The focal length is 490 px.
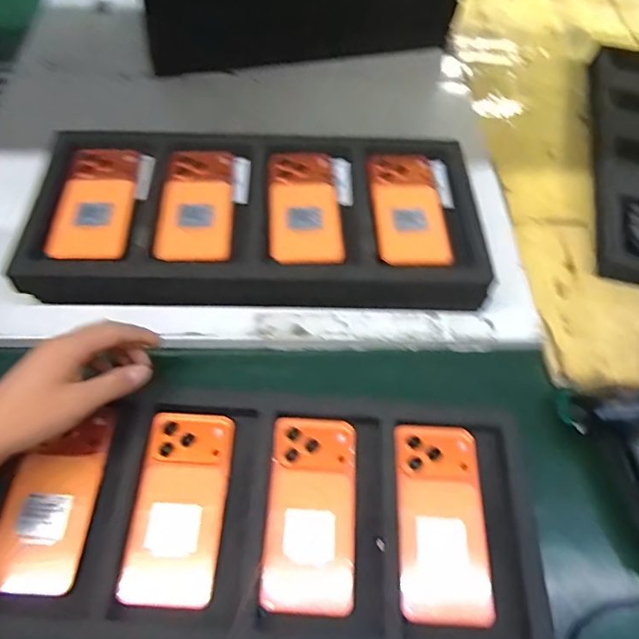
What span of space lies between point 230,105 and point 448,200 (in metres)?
0.380

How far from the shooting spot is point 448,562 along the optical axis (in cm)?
41.2

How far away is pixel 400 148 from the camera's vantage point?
613 millimetres

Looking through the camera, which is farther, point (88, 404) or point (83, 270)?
point (83, 270)

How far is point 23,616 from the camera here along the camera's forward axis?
0.377m

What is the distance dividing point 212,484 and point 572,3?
1.046 m

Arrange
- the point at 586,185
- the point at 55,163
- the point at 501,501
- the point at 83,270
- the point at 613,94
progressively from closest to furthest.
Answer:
the point at 501,501 < the point at 83,270 < the point at 55,163 < the point at 586,185 < the point at 613,94

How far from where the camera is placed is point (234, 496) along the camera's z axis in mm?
435

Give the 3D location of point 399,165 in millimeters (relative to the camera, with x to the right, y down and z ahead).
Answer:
(96, -184, 597)

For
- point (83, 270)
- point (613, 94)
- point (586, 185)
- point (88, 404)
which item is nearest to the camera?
point (88, 404)

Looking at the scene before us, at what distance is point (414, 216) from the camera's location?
1.799ft

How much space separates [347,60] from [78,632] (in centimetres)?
84.3

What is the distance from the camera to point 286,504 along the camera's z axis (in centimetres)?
43.2

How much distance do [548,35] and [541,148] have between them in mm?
273

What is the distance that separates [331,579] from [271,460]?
0.114 metres

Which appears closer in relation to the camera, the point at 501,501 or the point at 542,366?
the point at 501,501

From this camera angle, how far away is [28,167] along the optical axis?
63.1 centimetres

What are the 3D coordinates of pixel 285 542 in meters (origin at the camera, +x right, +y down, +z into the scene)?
(-0.029, 0.192, 0.415)

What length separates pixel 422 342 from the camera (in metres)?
0.526

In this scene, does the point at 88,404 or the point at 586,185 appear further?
the point at 586,185

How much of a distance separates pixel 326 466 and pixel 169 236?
0.933 feet

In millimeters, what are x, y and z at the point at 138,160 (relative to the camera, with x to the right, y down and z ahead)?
(-213, -186, 582)

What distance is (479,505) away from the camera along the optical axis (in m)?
0.439
